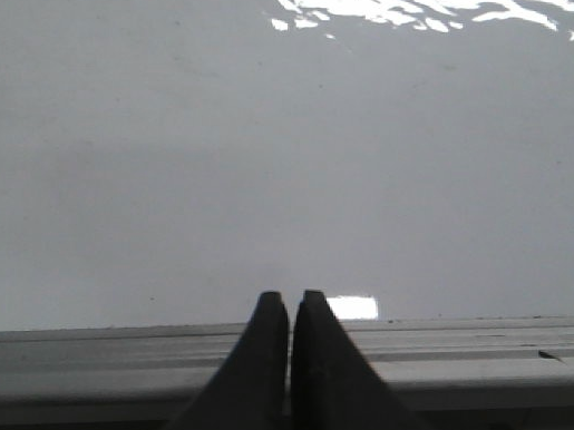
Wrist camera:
Question: Give the range difference of pixel x=502, y=117 relative to pixel x=45, y=387. (in mm) Just the number.
Answer: 25

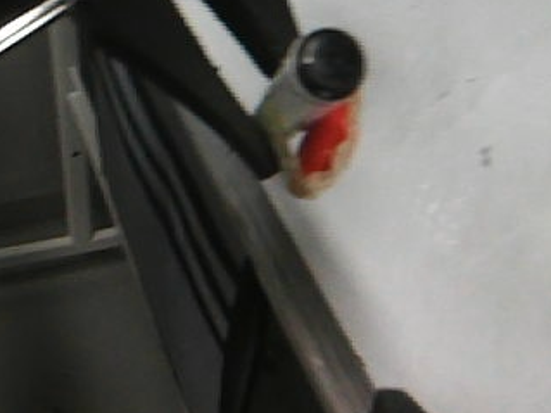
Question: Give the range difference of pixel x=92, y=260 relative to pixel x=373, y=0. (in mm) Just the number.
Answer: 1091

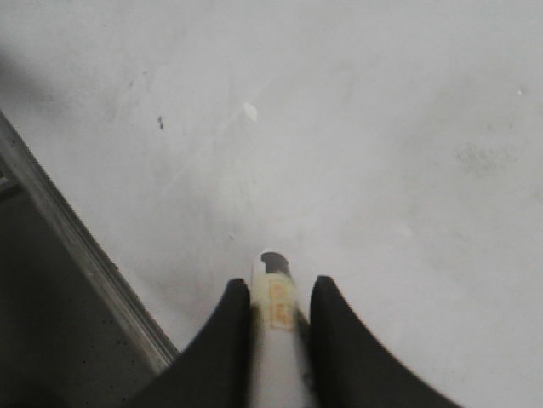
Question: Give the range difference of pixel x=345, y=240 relative to pixel x=357, y=329. (in mm) Just the number.
Answer: 113

